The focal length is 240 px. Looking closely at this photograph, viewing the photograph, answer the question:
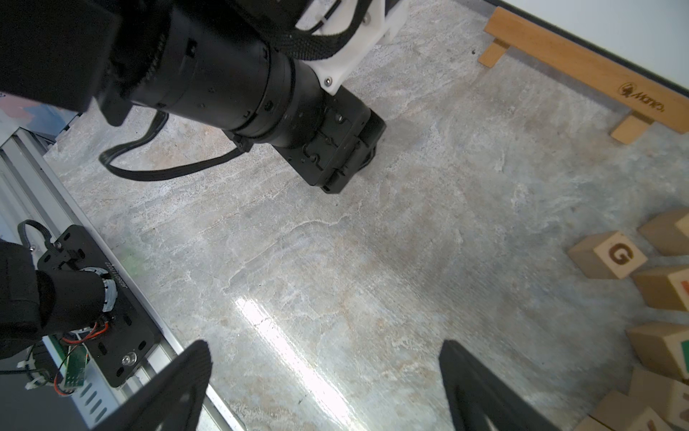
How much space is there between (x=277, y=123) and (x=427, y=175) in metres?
0.19

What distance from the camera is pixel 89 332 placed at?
0.923 feet

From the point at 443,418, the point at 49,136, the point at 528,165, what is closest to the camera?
the point at 443,418

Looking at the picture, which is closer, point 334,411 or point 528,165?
point 334,411

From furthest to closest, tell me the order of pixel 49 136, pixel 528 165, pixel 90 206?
pixel 49 136 > pixel 90 206 > pixel 528 165

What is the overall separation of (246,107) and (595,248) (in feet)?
0.99

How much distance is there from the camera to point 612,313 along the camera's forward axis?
22.5 centimetres

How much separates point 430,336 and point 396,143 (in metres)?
0.20

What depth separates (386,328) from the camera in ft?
0.82

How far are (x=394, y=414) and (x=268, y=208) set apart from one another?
0.790 feet

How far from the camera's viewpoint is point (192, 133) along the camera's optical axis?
1.107ft

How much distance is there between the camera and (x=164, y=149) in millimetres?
339

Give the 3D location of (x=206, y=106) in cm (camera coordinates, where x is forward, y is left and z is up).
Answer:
(11.3, 5.8, 4.8)

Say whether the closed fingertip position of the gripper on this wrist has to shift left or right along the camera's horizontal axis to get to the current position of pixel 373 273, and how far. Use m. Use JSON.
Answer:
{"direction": "right", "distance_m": 0.046}

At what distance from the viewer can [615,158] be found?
0.827 feet

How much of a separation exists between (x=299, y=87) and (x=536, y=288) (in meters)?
0.28

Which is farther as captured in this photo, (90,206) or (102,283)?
(90,206)

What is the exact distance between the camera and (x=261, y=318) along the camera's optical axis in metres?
0.27

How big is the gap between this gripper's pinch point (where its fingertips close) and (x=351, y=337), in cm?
17.2

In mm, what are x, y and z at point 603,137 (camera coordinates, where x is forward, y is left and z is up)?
(258, -293, 77)

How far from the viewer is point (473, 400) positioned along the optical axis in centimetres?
7.7

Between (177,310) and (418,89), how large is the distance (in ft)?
1.26

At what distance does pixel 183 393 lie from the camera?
0.08 meters

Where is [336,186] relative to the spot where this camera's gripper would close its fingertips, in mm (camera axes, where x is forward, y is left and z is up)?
(100, -4, 72)

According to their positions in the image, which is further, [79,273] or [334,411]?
[79,273]

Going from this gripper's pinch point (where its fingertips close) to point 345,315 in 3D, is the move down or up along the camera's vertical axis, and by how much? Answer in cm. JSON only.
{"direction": "down", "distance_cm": 4.9}

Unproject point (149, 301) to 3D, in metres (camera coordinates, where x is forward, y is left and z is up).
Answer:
(0.293, 0.221, -0.098)
